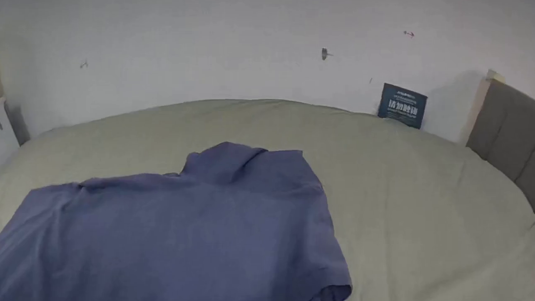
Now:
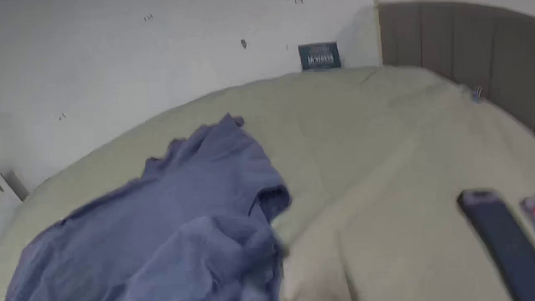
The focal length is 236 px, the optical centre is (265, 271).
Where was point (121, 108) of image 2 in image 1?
[155, 79]
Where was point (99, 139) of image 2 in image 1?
[121, 106]
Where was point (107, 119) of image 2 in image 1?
[135, 87]
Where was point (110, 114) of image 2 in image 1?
[140, 82]
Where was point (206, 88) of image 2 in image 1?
[263, 91]
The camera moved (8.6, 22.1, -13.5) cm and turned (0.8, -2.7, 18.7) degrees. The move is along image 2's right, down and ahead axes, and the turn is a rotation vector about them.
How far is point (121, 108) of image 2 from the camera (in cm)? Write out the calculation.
In image 1: (155, 79)
Lens distortion: too large to triangulate
Depth by eye ~ 81.0 cm
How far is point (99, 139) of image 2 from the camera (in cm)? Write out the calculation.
In image 1: (121, 106)
Lens distortion: too large to triangulate
Depth by eye ~ 90.2 cm
